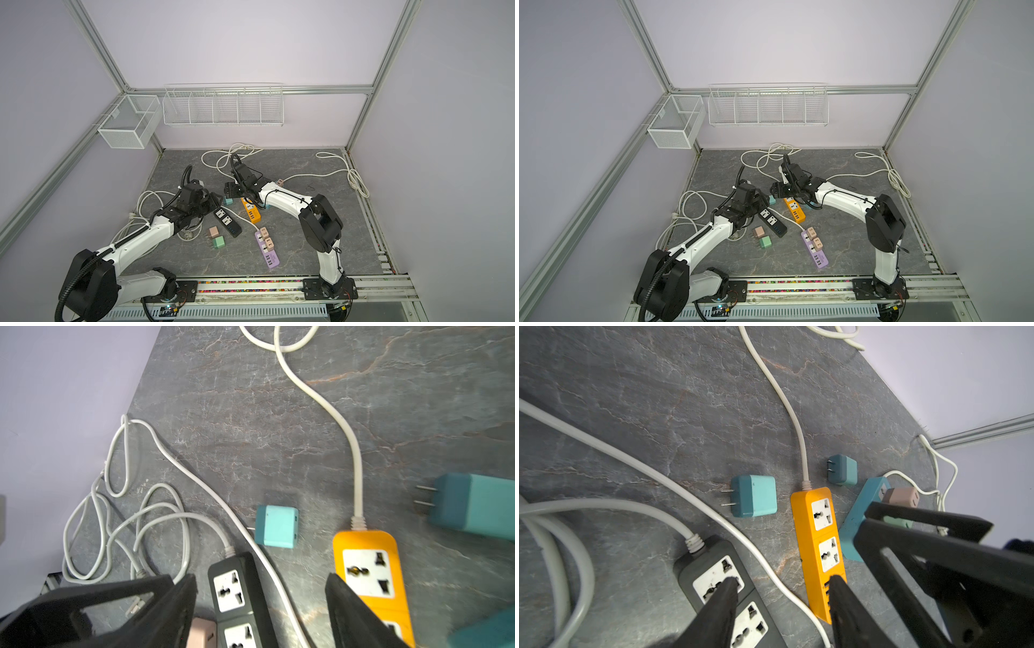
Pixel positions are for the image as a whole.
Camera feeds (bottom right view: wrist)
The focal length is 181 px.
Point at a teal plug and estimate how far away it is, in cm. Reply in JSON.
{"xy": [753, 500], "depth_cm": 18.7}
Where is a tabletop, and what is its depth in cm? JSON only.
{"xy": [658, 409], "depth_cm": 17.2}
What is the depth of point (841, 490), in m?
0.314
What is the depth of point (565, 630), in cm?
11.9
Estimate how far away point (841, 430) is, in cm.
33.6
